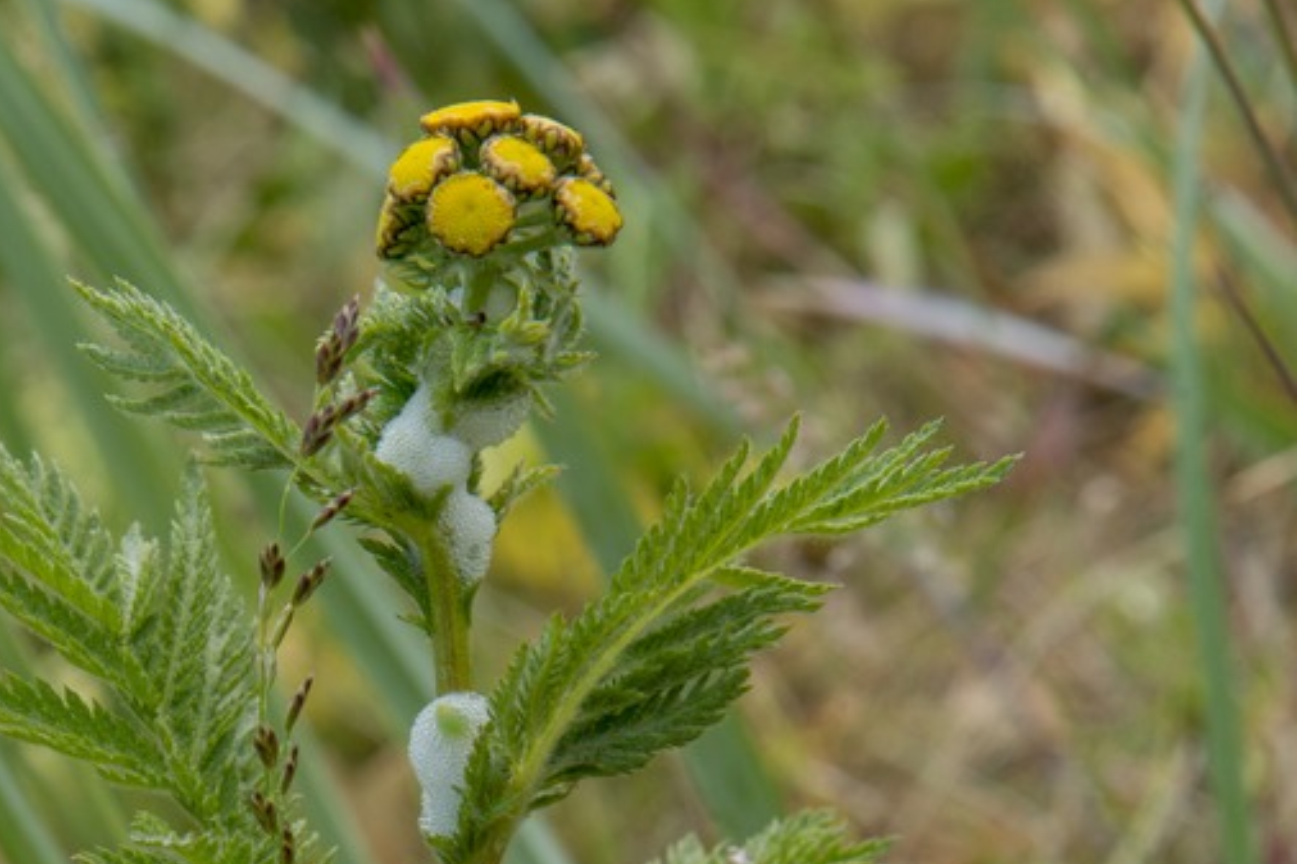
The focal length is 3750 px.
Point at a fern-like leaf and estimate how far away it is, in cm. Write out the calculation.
Pixel: (685, 616)
Edge pixels: (454, 847), (931, 432)
Apparent size = sqrt((931 - 454)^2 + (847 - 432)^2) = 632 px
True size: about 7.5 cm
Distance = focal length * true size / apparent size = 3750 * 7.5 / 632 = 44.5 cm
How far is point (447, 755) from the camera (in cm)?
44.6
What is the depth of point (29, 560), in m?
0.44
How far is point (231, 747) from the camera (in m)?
0.45
